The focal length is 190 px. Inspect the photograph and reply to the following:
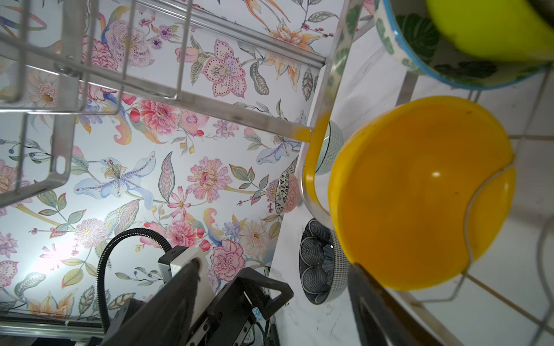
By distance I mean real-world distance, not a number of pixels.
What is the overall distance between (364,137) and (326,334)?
36.1 cm

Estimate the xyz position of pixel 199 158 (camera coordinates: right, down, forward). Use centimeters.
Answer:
(-24.3, -1.9, 67.4)

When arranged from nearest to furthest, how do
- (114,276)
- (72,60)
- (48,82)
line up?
(72,60)
(48,82)
(114,276)

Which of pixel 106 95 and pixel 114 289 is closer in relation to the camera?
pixel 106 95

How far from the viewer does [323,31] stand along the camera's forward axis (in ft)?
1.743

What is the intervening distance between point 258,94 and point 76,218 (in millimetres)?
716

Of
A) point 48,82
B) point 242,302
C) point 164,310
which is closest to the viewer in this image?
point 164,310

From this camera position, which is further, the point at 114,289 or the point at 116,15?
the point at 114,289

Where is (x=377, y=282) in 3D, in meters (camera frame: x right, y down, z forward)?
(0.042, 0.044, 0.076)

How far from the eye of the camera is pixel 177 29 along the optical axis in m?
0.607

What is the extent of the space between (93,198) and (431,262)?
85.4cm

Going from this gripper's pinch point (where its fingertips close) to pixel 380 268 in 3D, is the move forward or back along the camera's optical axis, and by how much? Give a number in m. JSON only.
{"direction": "forward", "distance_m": 0.029}

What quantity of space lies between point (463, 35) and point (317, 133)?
93 millimetres

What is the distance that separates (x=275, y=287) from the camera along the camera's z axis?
234 millimetres

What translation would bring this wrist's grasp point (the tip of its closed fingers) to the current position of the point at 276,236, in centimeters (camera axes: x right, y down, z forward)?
(2.9, 21.5, 66.5)

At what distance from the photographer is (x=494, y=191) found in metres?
0.118

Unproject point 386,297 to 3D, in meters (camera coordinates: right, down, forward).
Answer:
(0.042, 0.045, 0.069)

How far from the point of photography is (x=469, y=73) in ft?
0.357

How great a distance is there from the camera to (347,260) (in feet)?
0.859

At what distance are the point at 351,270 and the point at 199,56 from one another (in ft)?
2.316

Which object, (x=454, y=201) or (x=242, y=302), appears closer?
(x=454, y=201)

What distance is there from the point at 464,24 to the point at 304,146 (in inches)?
4.34

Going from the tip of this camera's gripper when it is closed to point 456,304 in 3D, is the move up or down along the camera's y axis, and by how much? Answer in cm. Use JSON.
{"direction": "down", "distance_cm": 6.4}

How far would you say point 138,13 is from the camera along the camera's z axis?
1.919ft

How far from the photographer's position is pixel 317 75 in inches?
27.39

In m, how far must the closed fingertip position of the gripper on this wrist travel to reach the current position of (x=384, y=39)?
0.135

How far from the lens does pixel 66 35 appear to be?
11.8 centimetres
